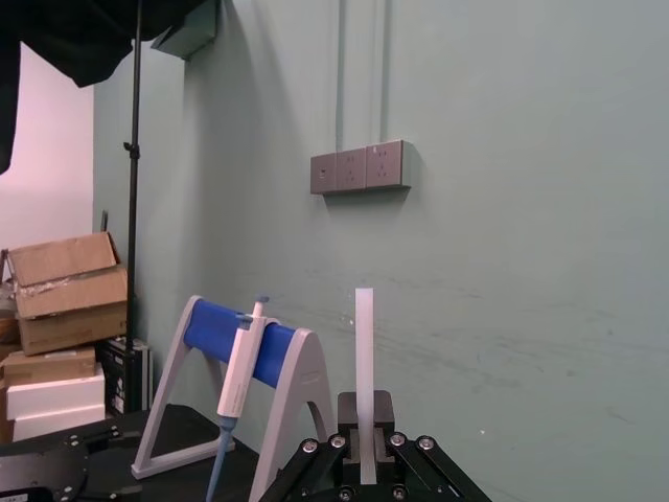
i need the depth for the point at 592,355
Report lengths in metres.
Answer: Roughly 0.587 metres.
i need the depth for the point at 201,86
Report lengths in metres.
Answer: Roughly 1.431 metres.
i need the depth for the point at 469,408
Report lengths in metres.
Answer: Roughly 0.718 metres.
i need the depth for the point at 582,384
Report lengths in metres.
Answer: Roughly 0.594 metres.
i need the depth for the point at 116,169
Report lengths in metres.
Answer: Roughly 2.129 metres.
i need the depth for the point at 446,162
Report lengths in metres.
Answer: Roughly 0.755 metres.
